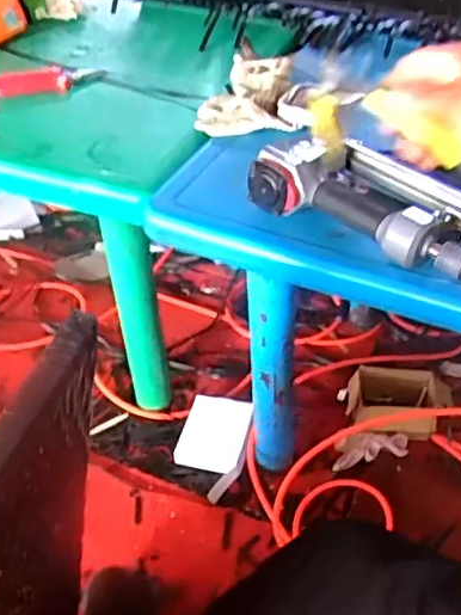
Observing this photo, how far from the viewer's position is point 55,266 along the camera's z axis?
1458 mm

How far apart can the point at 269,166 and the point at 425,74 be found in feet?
0.87

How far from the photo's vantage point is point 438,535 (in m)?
0.98

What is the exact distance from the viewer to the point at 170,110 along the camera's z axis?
0.95m

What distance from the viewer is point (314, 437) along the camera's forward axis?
1.08 m

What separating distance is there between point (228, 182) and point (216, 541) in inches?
20.89

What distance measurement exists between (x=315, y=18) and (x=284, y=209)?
1.649 ft

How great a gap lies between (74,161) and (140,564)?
557 millimetres

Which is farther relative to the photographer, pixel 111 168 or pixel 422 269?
pixel 111 168

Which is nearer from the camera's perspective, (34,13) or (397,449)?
(397,449)

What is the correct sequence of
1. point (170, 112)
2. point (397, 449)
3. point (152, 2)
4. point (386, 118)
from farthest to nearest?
point (152, 2) → point (397, 449) → point (170, 112) → point (386, 118)

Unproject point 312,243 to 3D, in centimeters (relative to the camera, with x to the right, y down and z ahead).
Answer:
(8.4, -6.6, 69.5)

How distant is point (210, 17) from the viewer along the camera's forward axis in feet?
3.83

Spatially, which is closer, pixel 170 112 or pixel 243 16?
pixel 170 112

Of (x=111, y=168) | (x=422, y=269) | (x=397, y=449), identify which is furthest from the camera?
(x=397, y=449)

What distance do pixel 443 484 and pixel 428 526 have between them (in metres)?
0.07

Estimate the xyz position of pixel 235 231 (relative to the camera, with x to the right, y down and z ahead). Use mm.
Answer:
(7, -79, 712)

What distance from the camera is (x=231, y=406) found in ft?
3.74

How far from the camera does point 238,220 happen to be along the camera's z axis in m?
0.72

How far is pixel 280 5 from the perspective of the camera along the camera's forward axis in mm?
1122

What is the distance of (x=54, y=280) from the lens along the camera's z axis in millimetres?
1440

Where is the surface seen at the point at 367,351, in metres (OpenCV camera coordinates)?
(0.269, 0.087, 1.309)

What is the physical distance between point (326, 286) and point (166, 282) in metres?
0.82
